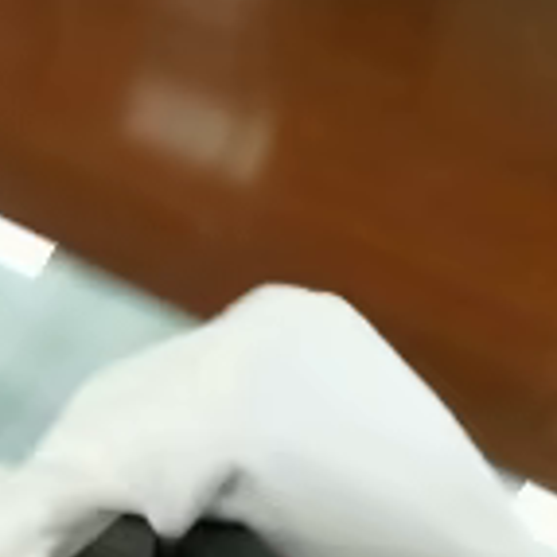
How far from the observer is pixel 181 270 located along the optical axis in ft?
1.866

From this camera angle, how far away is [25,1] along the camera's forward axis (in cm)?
61.6

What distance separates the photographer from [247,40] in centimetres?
62.7

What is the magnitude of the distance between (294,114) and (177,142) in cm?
8.0

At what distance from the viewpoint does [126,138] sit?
0.590 m

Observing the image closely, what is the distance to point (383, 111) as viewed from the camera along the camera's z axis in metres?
0.618

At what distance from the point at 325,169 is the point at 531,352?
172 millimetres

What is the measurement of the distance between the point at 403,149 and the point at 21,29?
27.0 centimetres

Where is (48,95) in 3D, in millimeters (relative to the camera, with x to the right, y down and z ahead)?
(-153, -123, 593)

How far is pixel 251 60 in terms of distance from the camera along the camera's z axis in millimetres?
622

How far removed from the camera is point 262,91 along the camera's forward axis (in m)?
0.613

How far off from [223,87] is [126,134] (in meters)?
0.074

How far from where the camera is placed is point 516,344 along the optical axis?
567mm

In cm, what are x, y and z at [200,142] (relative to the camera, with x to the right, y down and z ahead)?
(-5.1, -9.0, 59.4)

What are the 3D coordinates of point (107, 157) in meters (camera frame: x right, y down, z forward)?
(-0.113, -0.080, 0.590)

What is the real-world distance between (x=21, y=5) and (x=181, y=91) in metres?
0.128

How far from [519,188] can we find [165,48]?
9.92 inches

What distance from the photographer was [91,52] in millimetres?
609
